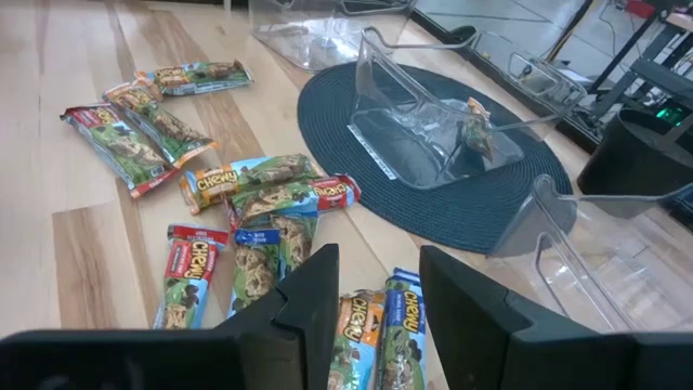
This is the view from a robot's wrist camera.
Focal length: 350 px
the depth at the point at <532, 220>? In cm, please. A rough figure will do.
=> 26cm
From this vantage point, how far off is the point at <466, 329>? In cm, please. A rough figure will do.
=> 7cm
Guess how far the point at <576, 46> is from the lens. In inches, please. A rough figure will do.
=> 138in
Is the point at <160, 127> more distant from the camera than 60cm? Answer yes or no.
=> no
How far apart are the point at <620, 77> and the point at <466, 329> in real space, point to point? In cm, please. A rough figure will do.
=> 392cm
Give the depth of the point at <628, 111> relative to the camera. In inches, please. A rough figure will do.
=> 18in
